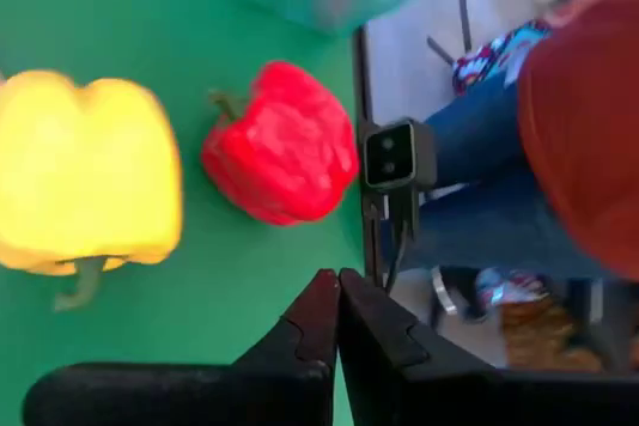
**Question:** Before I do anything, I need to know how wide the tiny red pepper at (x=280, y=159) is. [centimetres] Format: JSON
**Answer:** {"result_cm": 8.2}

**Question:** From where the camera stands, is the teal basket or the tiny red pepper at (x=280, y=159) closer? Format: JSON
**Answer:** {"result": "tiny red pepper"}

